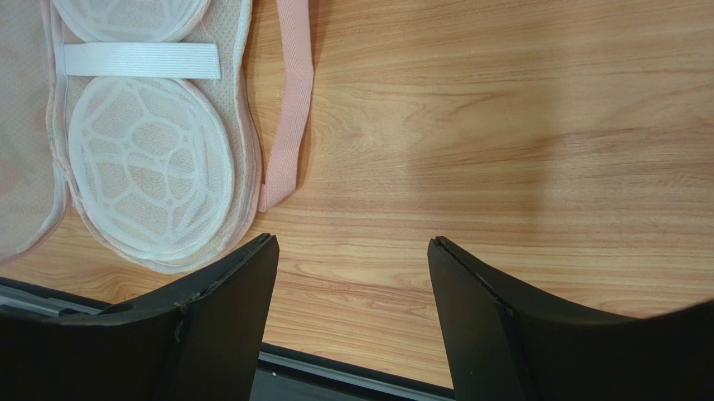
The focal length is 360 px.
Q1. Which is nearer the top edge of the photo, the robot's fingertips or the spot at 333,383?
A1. The robot's fingertips

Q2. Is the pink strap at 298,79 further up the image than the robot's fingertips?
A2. Yes

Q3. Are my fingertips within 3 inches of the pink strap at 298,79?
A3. No

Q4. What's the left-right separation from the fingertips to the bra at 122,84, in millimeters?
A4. 173 millimeters to the left

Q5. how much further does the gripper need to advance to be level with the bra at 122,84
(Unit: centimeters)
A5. 15.6 centimeters

